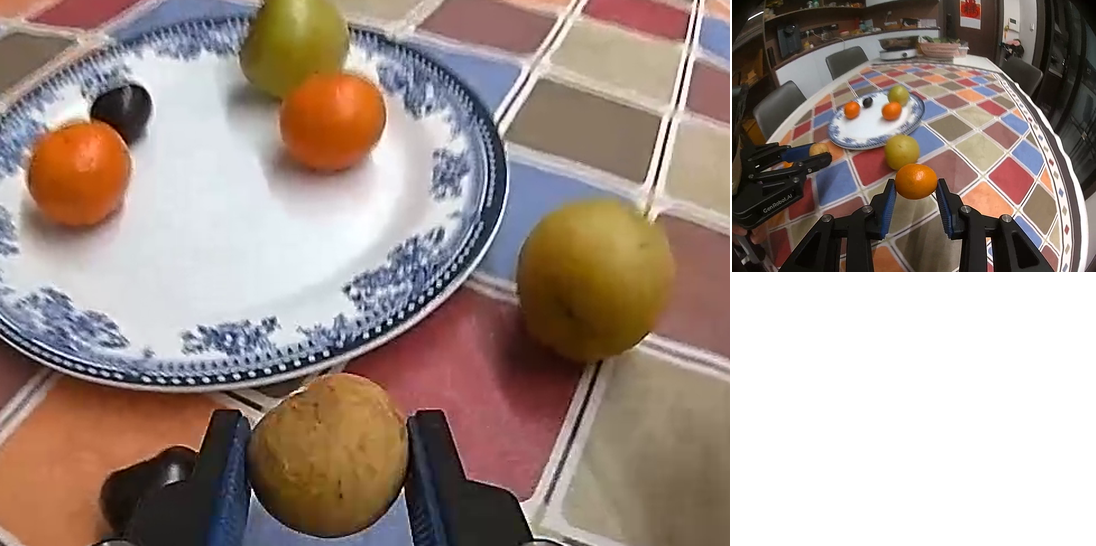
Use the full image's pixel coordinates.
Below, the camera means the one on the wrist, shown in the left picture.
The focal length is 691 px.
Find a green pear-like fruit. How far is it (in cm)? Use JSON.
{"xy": [293, 42], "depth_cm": 27.6}
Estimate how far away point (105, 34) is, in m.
0.367
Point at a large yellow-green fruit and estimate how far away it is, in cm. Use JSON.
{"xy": [595, 282], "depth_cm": 17.9}
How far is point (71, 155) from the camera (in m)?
0.232
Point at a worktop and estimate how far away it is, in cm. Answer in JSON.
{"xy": [672, 122], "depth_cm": 29.8}
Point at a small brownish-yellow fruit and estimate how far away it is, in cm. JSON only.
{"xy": [330, 470], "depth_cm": 10.4}
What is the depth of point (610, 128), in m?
0.295
